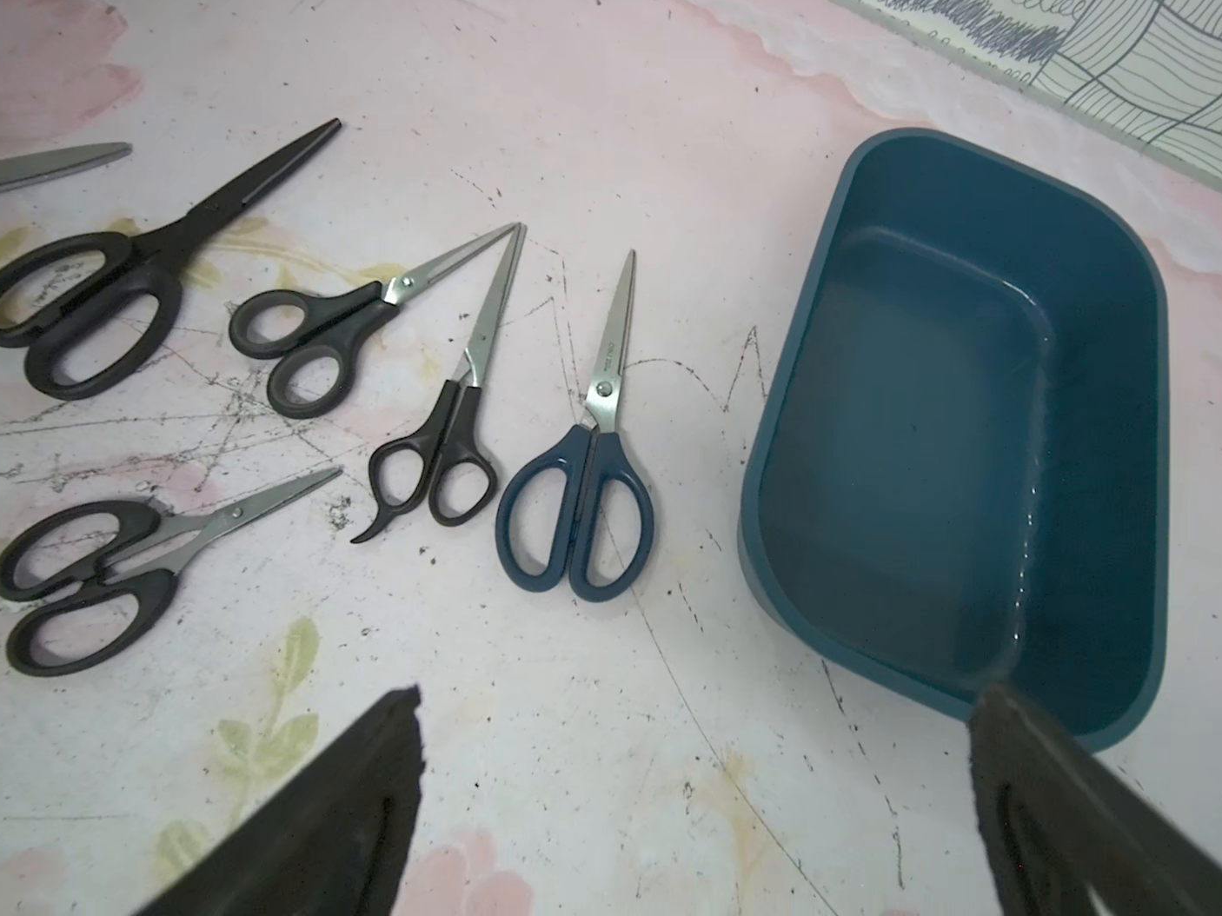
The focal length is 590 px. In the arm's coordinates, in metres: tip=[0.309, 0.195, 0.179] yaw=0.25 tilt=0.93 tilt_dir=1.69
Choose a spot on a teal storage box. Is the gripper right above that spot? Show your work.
Teal storage box: at (973, 432)
Going straight down, the gripper lands at: (626, 705)
Gap right in the picture ≈ 0.174 m
Gap up in the picture ≈ 0.120 m
Picture right, in the arm's axes = (cos(yaw), sin(yaw)) = (cos(0.25), sin(0.25)) = (0.969, 0.247)
Picture up, in the arm's axes = (-sin(yaw), cos(yaw)) = (-0.247, 0.969)
Move = gap right × picture right + gap up × picture up = 0.174 × (0.969, 0.247) + 0.120 × (-0.247, 0.969) = (0.139, 0.159) m
Goal = tip + move = (0.309, 0.195) + (0.139, 0.159) = (0.448, 0.354) m
Length of the move = √(0.139² + 0.159²) = 0.211 m
Lined up (within 0.02 m)? 0.211 ≥ 0.02, so no
